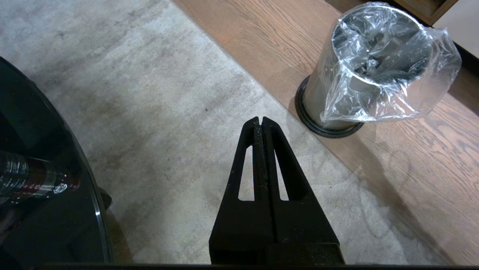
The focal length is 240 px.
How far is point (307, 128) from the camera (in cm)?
77.1
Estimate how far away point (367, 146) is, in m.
0.752
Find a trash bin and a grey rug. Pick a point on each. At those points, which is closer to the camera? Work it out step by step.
Trash bin: pixel (375, 81), depth ≈ 45.9 cm
Grey rug: pixel (155, 98), depth ≈ 81.6 cm
Depths: 45.9 < 81.6
Closer: trash bin
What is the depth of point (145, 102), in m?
0.813
